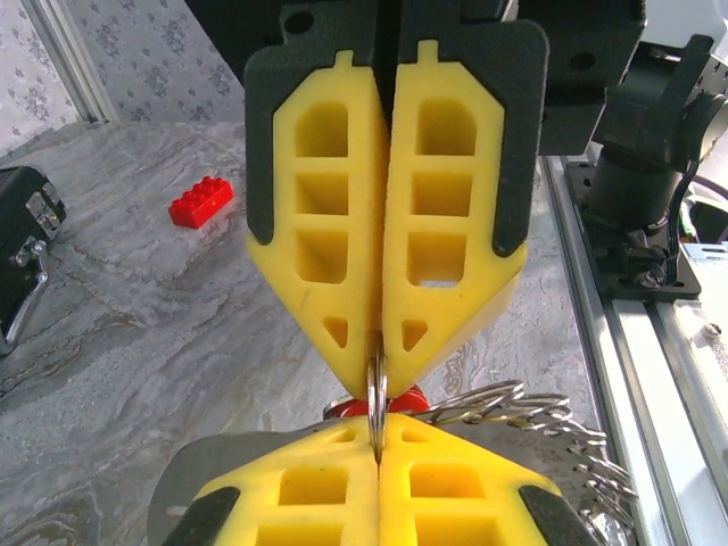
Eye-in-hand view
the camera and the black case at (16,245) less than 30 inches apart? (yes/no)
yes
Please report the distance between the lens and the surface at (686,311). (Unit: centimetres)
about 31.9 centimetres
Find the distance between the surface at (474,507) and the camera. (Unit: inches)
about 2.3 inches
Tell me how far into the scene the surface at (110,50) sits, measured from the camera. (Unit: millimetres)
about 712 millimetres
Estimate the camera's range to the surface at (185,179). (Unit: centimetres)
about 52.9 centimetres
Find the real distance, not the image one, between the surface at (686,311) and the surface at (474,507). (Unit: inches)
about 13.3 inches
